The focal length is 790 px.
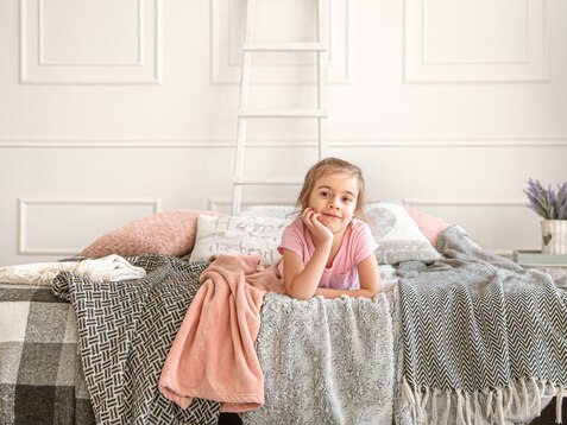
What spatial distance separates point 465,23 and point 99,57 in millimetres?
1731

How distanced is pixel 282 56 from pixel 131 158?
866mm

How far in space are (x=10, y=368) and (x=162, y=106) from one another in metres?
2.07

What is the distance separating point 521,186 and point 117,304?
2388 mm

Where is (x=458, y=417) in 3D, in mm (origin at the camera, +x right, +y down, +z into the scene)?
(398, 467, 1792)

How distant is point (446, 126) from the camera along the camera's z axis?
3720 millimetres

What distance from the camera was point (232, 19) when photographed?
3.74 metres

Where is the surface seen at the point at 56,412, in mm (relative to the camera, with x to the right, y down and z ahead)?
(-539, 476, 1851)

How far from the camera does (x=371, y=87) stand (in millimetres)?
3737

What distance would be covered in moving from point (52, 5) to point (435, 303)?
2.62 metres

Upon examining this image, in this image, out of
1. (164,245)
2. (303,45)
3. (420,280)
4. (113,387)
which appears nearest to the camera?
(113,387)

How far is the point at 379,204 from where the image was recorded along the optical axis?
3.11m

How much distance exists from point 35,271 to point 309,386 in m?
0.83

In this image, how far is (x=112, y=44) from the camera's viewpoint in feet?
12.2

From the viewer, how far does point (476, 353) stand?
1861mm

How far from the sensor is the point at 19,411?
1.86 meters

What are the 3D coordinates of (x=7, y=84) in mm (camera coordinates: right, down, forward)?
(-1324, -614, 3760)

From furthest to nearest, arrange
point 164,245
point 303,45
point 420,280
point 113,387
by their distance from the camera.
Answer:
1. point 303,45
2. point 164,245
3. point 420,280
4. point 113,387

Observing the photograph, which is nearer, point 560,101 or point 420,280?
point 420,280

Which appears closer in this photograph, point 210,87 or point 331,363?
point 331,363

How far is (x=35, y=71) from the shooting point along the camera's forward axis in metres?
3.76

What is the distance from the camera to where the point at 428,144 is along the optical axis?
3.71 meters

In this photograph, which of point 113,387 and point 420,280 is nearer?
point 113,387
